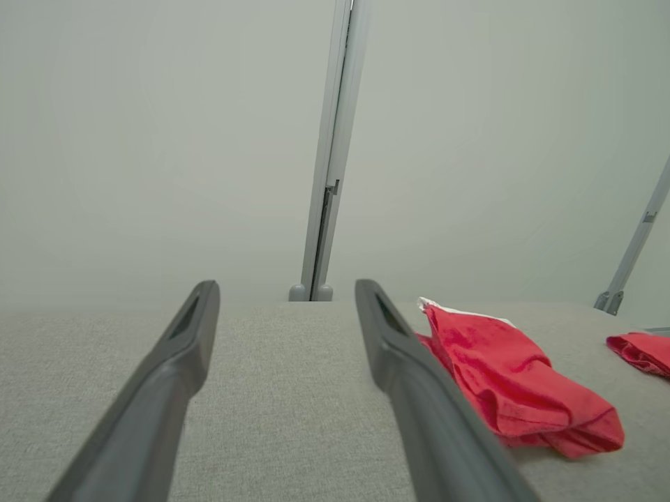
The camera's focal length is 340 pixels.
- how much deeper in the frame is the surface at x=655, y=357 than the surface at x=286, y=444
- about 0.192 meters
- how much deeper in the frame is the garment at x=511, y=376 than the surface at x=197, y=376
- about 0.211 meters
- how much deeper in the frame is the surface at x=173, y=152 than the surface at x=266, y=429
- about 0.395 meters
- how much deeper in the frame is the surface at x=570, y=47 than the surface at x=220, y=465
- about 0.608 meters
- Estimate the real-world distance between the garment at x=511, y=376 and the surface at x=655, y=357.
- about 0.298 meters
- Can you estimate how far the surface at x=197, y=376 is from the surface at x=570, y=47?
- about 1.066 meters
